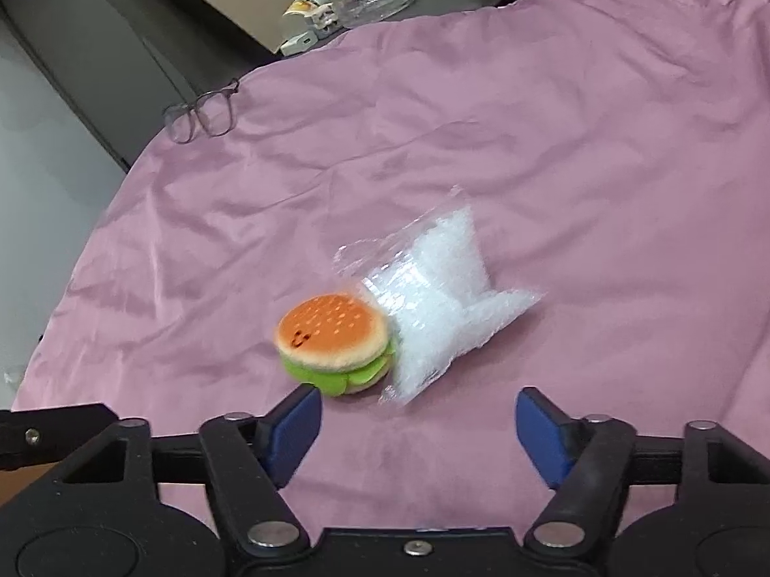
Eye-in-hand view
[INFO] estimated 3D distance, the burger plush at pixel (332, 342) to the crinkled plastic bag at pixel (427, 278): 2.0 inches.
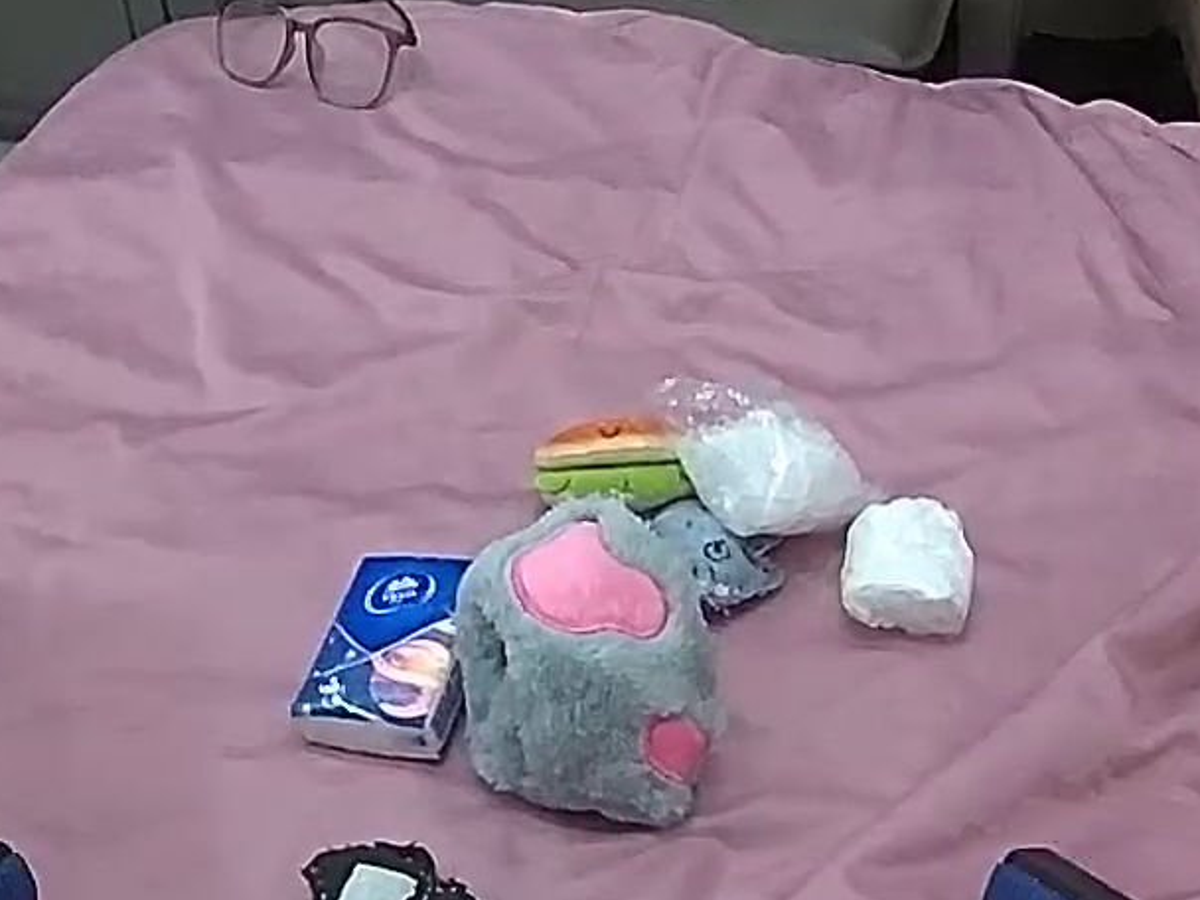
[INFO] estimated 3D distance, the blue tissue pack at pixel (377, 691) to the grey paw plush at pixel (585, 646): 3.6 inches.
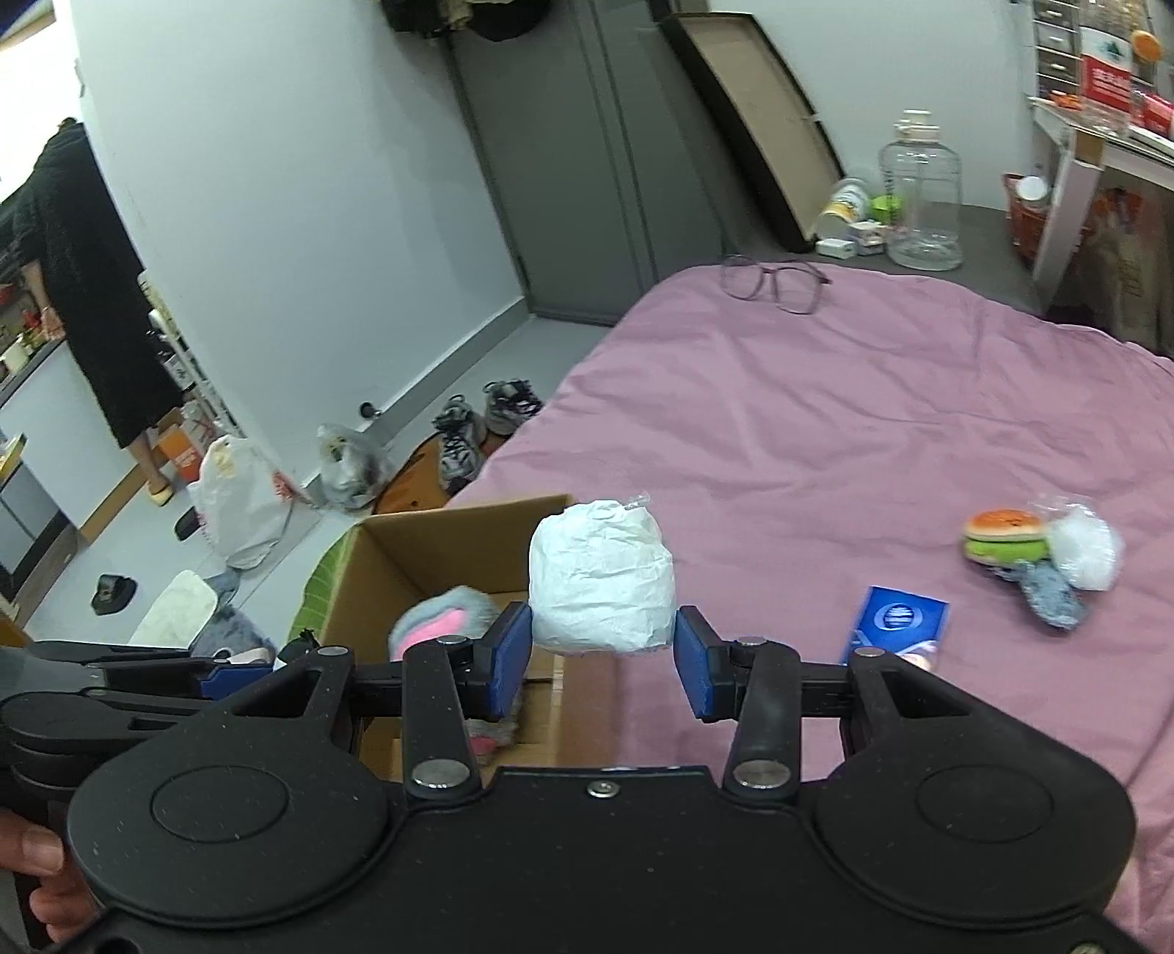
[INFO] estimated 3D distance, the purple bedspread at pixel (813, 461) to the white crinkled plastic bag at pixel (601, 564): 12.5 inches.
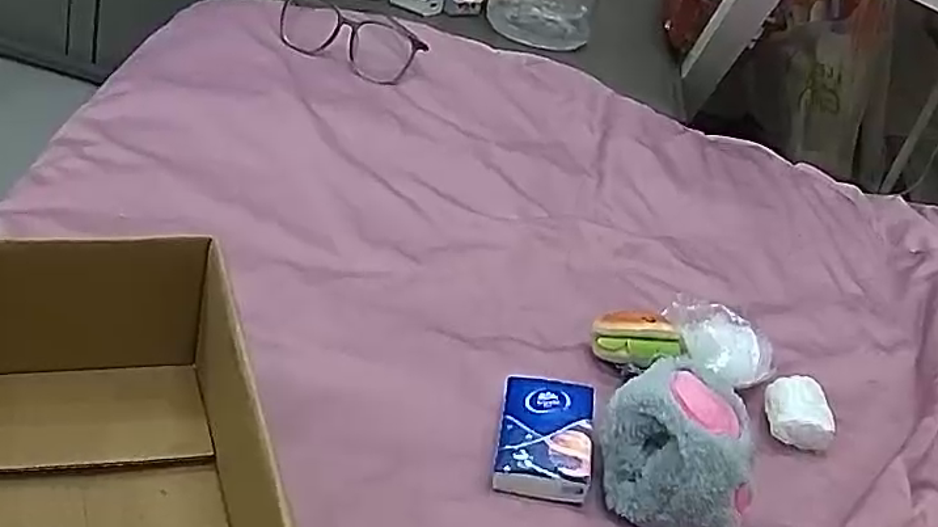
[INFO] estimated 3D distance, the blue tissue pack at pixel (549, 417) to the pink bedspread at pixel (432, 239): 7.4 inches.
